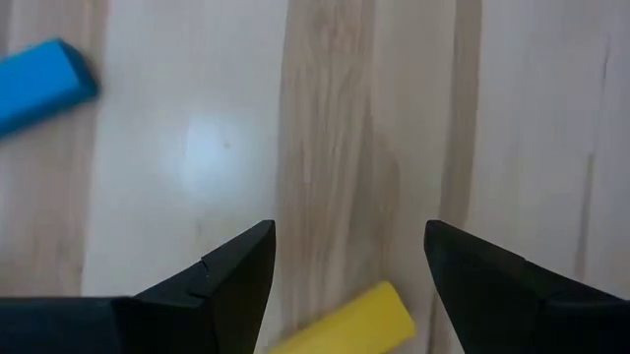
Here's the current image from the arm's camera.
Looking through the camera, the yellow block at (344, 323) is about 0.154 meters away.
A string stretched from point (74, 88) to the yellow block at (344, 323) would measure 0.166 meters.
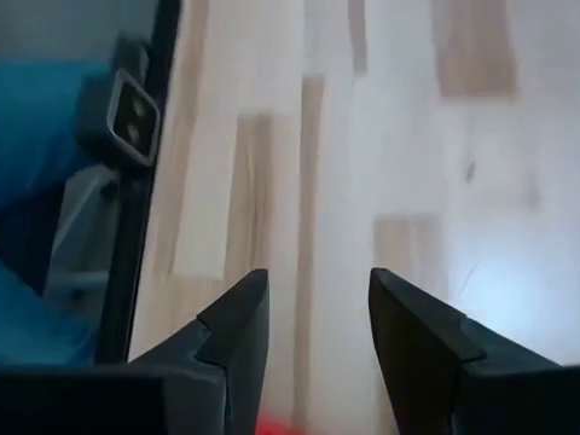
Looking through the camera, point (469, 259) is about 0.212 meters away.
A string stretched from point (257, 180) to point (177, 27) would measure 0.152 meters.
